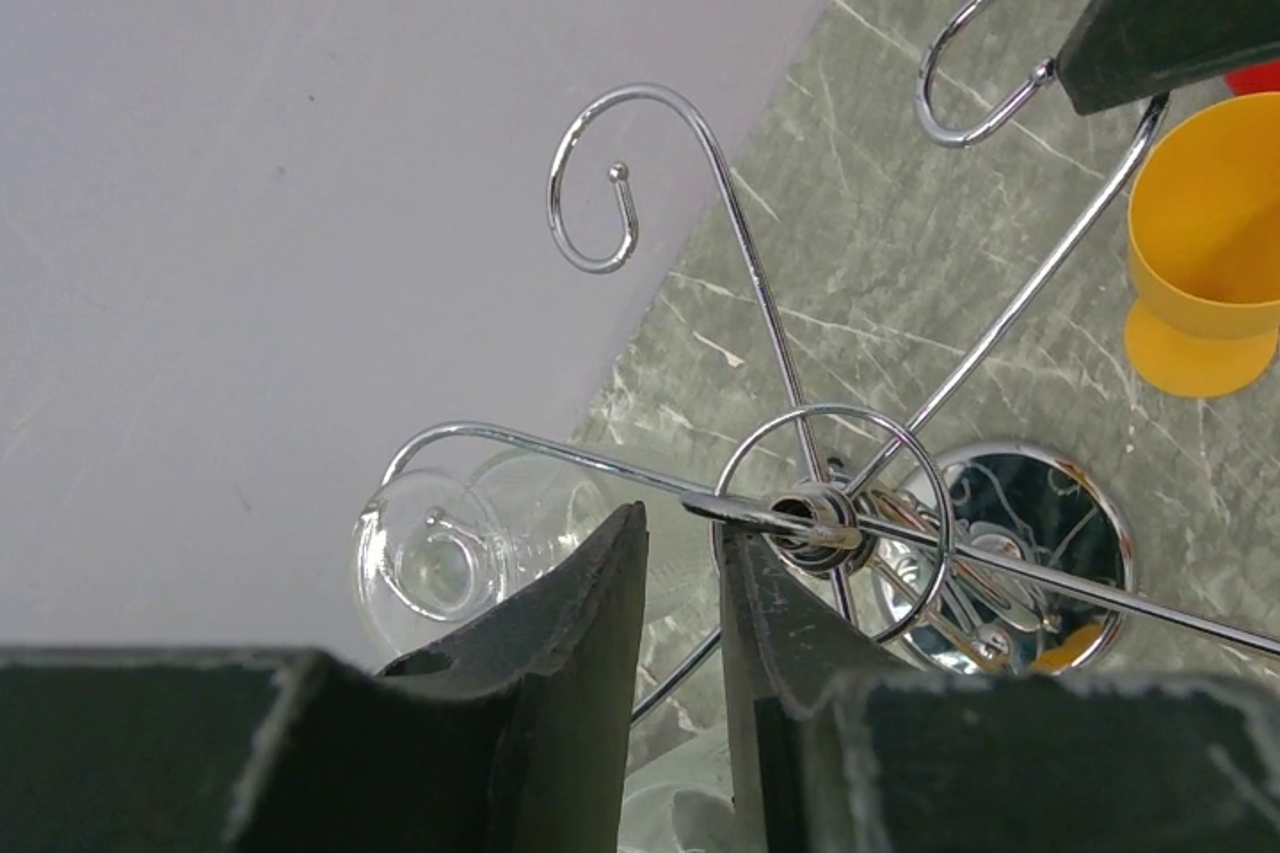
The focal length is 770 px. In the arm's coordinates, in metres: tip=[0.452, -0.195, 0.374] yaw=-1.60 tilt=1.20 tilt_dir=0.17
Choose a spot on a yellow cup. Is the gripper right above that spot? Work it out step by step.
Yellow cup: pixel (1256, 199)
Where the gripper would land: (971, 601)
Gap right in the image ≈ 0.153 m
Gap up in the image ≈ 0.169 m
Image right, in the arm's axes = (cos(yaw), sin(yaw)) = (cos(-1.60), sin(-1.60)) = (-0.029, -1.000)
Image up, in the arm's axes = (-sin(yaw), cos(yaw)) = (1.000, -0.029)
Move = gap right × image right + gap up × image up = 0.153 × (-0.029, -1.000) + 0.169 × (1.000, -0.029) = (0.165, -0.158) m
Target = tip + move = (0.452, -0.195) + (0.165, -0.158) = (0.617, -0.353) m
Distance to move = √(0.165² + (-0.158)²) = 0.228 m
Lined up (within 0.02 m)? 0.228 ≥ 0.02, so no
